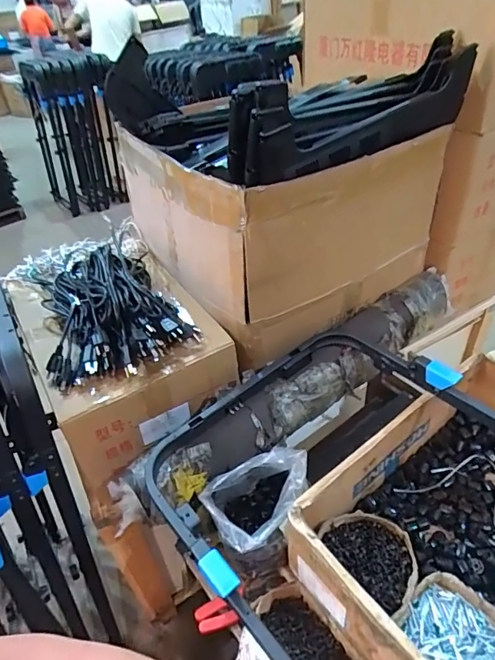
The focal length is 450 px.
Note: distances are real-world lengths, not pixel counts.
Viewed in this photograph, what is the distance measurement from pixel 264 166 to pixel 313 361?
39.2 centimetres

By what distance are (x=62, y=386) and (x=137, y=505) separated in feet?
0.81

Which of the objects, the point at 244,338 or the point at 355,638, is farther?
the point at 244,338

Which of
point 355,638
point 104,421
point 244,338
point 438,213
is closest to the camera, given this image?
point 355,638

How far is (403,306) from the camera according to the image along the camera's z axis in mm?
1024

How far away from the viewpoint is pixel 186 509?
0.66m

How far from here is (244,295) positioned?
0.83m

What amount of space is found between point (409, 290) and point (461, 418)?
30.4 centimetres

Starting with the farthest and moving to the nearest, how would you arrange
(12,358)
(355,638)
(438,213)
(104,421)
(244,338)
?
(438,213), (244,338), (104,421), (12,358), (355,638)

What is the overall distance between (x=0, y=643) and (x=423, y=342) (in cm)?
115.6

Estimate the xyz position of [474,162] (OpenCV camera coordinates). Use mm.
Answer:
(477, -351, 947)

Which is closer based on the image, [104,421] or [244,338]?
[104,421]

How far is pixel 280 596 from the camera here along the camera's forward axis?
72.7 centimetres

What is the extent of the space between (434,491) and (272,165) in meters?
0.66

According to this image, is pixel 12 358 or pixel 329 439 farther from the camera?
pixel 329 439

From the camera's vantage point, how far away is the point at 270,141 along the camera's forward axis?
67.6 centimetres

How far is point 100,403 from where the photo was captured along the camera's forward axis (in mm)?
780

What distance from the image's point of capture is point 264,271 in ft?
2.65

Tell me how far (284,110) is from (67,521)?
83.8 centimetres

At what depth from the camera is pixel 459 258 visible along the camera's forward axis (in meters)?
1.11

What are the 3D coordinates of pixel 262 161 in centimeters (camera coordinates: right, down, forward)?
(2.3, -26.0, 69.8)

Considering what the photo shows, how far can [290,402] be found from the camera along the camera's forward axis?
844 mm

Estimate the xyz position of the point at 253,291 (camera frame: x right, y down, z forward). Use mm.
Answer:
(10, -71, 819)
